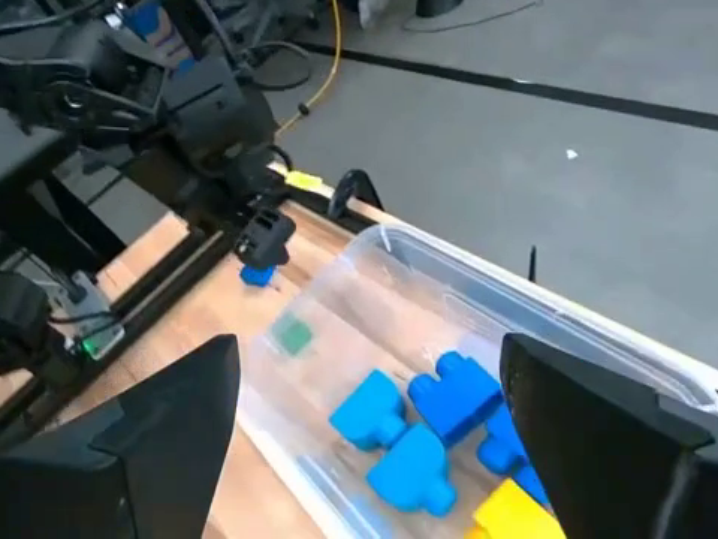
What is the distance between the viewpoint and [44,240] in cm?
85.7

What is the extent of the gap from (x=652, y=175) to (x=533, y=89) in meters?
0.675

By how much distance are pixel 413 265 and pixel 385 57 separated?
2501mm

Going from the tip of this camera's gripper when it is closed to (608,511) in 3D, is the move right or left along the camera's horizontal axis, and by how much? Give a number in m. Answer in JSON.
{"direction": "right", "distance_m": 0.034}

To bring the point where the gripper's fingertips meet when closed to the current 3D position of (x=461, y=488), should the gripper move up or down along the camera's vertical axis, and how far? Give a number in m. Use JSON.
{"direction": "down", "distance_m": 0.155}

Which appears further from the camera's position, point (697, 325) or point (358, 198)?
point (697, 325)

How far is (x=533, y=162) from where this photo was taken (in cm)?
180.3

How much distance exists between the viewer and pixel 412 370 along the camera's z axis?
467 millimetres

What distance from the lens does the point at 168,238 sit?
725 mm

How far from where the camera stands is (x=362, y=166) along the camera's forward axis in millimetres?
2102

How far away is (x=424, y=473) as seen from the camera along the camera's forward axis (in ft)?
1.225

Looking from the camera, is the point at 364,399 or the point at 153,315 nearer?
the point at 364,399

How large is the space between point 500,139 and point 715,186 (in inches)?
28.11

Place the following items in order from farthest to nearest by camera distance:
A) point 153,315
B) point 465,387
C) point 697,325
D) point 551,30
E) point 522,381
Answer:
point 551,30 → point 697,325 → point 153,315 → point 465,387 → point 522,381

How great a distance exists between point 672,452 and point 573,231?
1.642 metres

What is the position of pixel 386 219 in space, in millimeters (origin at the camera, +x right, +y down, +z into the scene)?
(32, -60, 585)

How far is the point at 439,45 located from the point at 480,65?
0.338m

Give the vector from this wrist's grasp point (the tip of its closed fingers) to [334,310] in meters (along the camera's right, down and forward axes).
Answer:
(-0.032, 0.027, 0.432)

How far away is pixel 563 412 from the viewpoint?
0.278 ft

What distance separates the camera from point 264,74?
299.3 cm

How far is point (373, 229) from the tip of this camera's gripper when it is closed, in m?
0.279

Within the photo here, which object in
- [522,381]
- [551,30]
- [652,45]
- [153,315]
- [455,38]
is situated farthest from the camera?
[455,38]

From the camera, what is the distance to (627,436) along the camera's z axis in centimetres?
7.0

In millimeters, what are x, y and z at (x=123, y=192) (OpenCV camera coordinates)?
(-1305, -426, 2599)

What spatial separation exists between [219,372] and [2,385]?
0.735 meters

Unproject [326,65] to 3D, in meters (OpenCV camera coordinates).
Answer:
(-0.189, -1.168, 2.770)

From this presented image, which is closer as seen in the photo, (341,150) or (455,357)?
(455,357)
